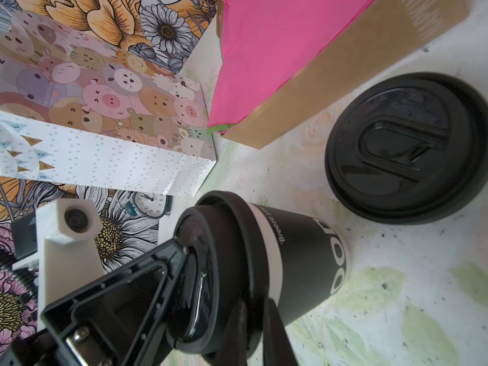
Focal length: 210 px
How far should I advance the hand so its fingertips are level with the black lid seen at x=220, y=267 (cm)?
0.5 cm

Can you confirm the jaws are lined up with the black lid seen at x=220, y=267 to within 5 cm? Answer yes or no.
Yes

